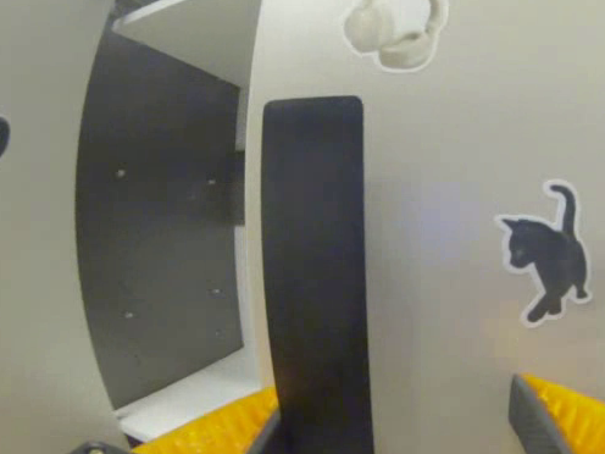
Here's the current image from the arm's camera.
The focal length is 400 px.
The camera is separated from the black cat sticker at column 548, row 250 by 12 centimetres.
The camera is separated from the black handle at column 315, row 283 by 11 centimetres.
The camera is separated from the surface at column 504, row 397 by 13 centimetres.
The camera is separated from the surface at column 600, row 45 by 11 centimetres.
